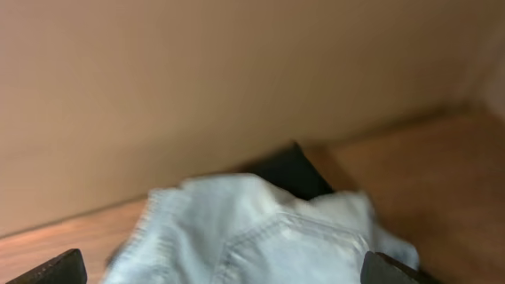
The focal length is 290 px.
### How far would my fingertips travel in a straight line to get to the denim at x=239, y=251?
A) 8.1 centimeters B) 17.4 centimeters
B)

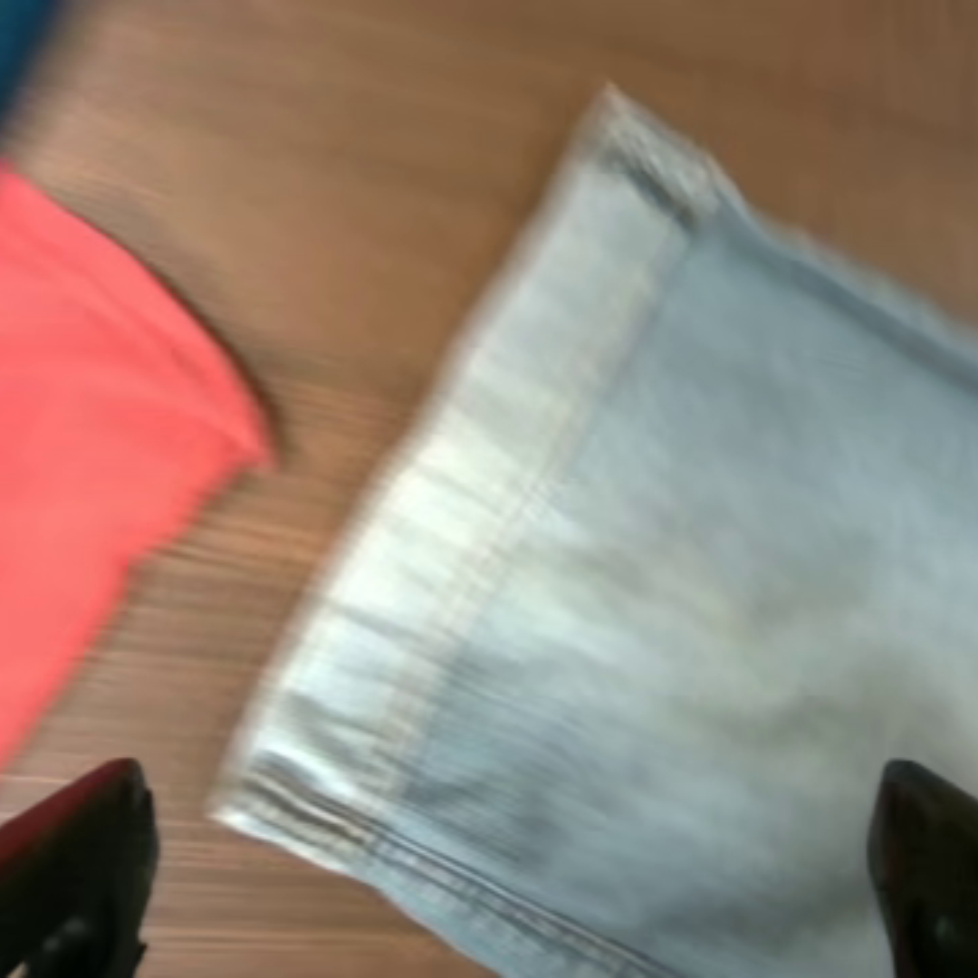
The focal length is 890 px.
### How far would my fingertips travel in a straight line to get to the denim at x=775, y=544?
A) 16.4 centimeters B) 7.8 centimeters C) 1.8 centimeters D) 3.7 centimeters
A)

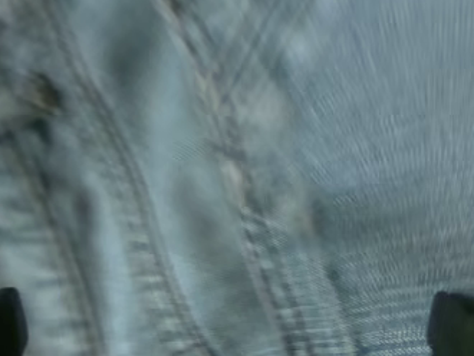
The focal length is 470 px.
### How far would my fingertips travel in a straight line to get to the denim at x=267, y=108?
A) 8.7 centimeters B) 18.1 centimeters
A)

